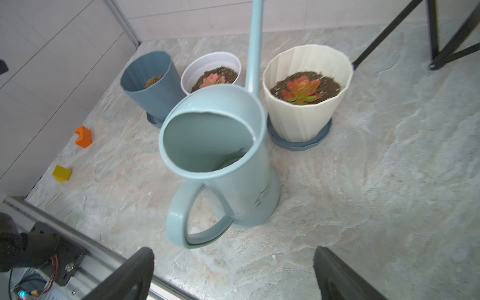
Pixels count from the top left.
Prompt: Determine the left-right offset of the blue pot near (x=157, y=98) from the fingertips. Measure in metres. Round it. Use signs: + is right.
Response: -0.19

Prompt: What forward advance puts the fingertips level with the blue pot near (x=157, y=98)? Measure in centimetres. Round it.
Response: 36

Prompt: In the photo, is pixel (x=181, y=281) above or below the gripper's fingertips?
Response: below

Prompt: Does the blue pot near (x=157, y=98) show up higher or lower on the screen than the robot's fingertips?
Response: higher

